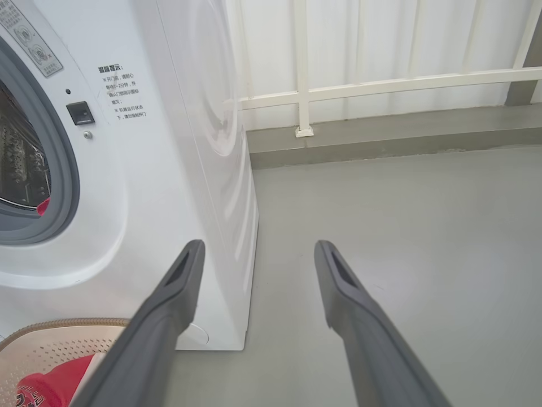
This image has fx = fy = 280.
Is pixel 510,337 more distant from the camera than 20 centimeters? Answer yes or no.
yes

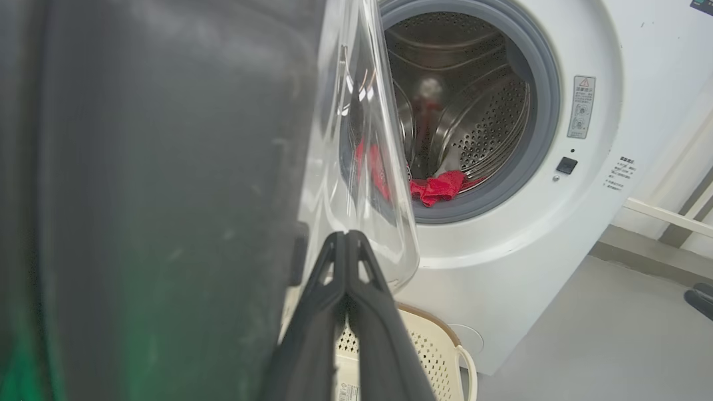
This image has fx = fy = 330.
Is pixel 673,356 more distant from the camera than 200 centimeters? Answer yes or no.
no

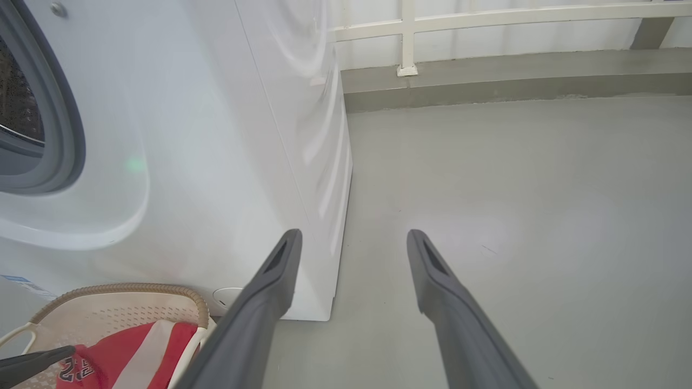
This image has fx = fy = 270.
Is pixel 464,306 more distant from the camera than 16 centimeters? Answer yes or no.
no

